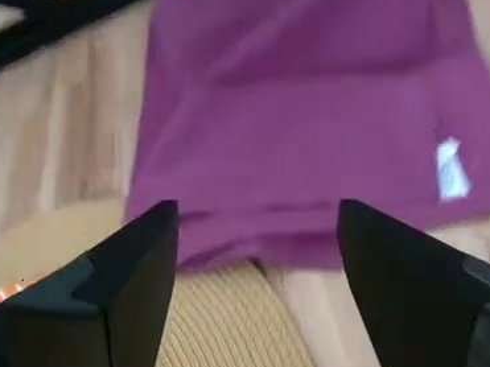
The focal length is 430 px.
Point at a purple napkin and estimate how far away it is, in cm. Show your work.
Location: (317, 74)
Edge pixels: (137, 156), (475, 45)
Span in the image = √((475 − 137)² + (156 − 45)²) = 356 px
Real span ≈ 26.9 cm
Distance = focal length × real span ÷ span in the image = 430 × 26.9 ÷ 356 = 32.5 cm
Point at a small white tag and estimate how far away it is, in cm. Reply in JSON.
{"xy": [453, 182], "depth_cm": 25.3}
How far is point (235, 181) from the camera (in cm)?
30.8
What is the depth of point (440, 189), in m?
0.254
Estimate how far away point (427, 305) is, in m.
0.068
